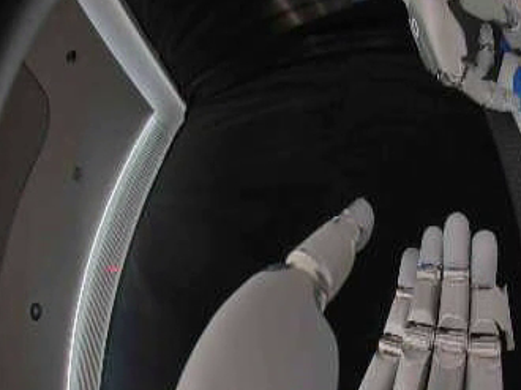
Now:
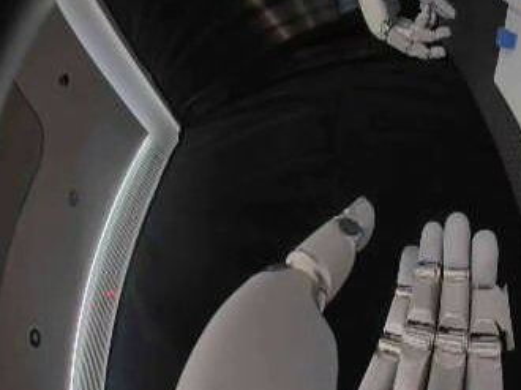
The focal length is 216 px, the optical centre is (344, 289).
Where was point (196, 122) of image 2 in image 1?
[203, 102]
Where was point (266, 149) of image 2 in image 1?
[271, 133]
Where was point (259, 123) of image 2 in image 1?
[266, 107]
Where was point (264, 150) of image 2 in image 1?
[270, 134]
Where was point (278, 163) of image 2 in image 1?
[283, 148]
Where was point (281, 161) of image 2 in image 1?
[286, 146]
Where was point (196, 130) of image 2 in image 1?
[202, 110]
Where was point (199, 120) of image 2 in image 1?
[206, 100]
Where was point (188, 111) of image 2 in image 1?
[195, 90]
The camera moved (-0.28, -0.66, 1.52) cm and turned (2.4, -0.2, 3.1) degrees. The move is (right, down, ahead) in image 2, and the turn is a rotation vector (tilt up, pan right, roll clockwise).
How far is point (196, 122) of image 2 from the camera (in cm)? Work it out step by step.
Match in image 1: (203, 102)
Lens distortion: too large to triangulate
Depth by eye ≈ 119.9 cm
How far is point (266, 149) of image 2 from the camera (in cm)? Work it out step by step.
Match in image 1: (271, 133)
Lens distortion: too large to triangulate
Depth by eye ≈ 84.1 cm
